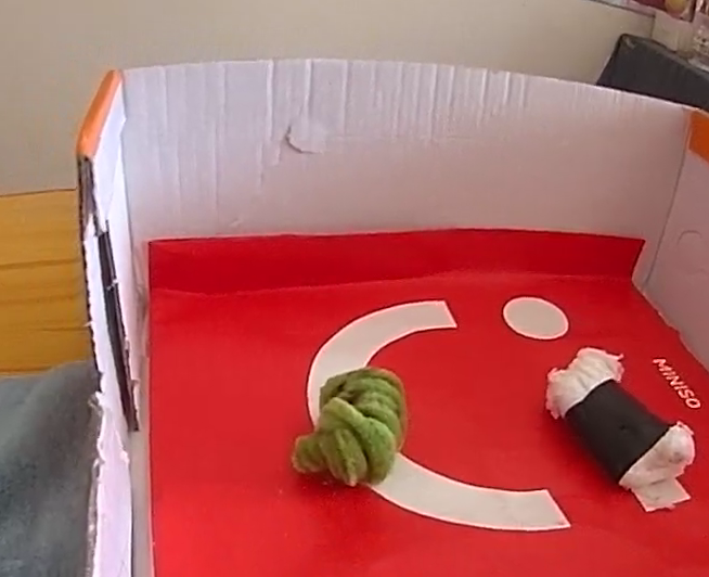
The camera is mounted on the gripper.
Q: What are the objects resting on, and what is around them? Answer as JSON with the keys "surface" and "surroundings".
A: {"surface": "red sheet with white printed shapes", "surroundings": "white walls of an open cardboard box"}
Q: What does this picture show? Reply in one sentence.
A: A knotted green object and a white roll with a black band lie on a red surface inside an open cardboard box.
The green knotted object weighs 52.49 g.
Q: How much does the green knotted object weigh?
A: The green knotted object weighs 52.49 g.
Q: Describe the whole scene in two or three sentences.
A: An open box with white inner walls and some orange edging has a red sheet in it, printed with white shapes and the word MINISO. A green knotted bundle sits on the left, and a white roll wrapped in a black band lies on the right. Outside the box are a pale wall, a yellow-brown wooden surface and some grey-blue fabric.
Q: What's the depth of the cardboard box seen at x=428, y=153 in this frame?
A: 31.1 cm.
